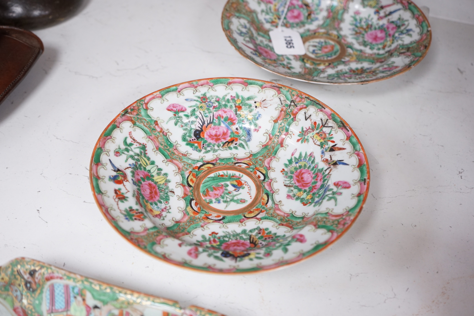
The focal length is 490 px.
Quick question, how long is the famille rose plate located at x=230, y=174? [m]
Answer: 0.245
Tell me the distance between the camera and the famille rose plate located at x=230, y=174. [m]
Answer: 0.454
